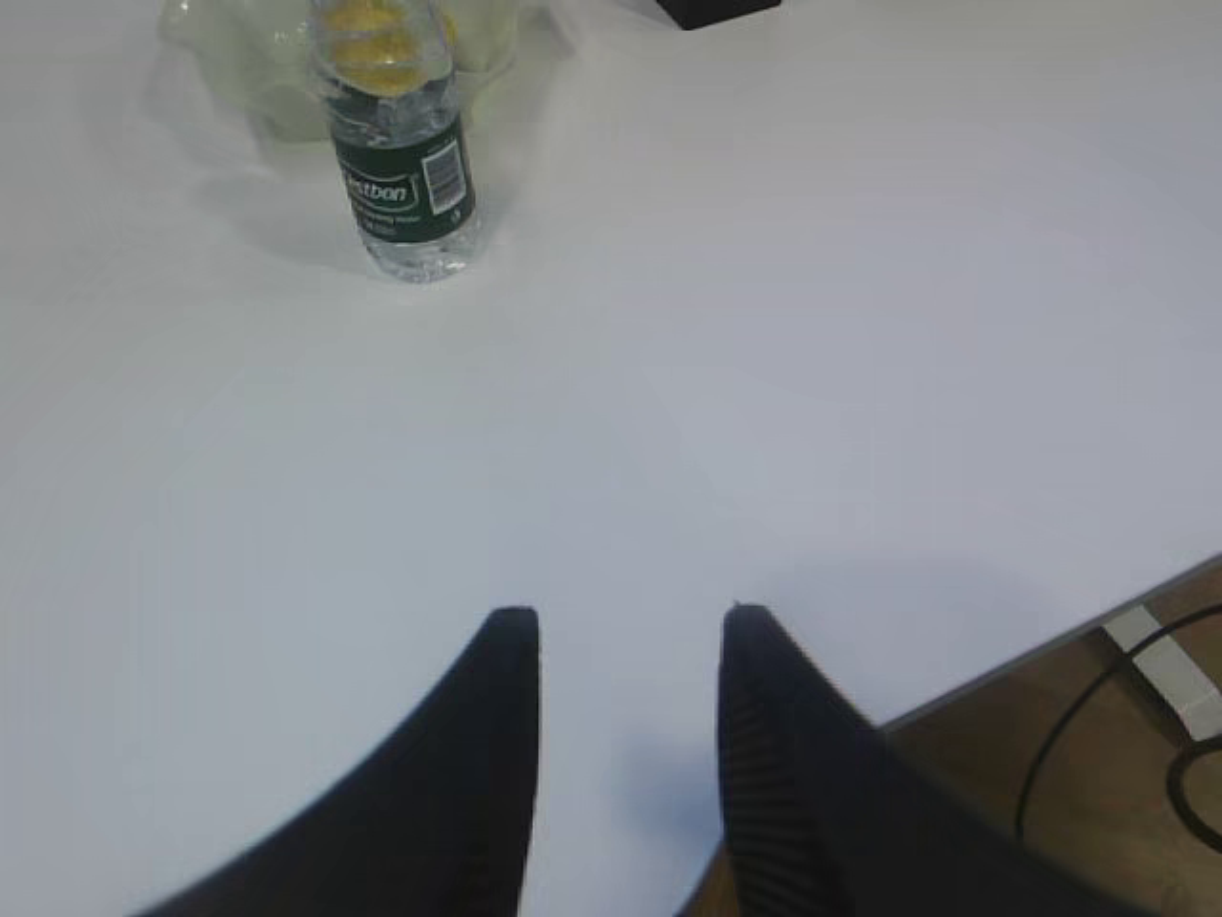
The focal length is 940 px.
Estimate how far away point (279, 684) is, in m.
0.344
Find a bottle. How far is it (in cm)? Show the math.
Location: (384, 48)
Endpoints: (334, 146), (461, 128)
Apparent size = sqrt((461 - 334)^2 + (146 - 128)^2) = 128 px
Physical size: about 5.5 cm
Distance = focal length * physical size / apparent size = 940 * 5.5 / 128 = 40.4 cm
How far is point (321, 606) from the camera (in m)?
0.361
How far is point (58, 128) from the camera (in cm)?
54.9
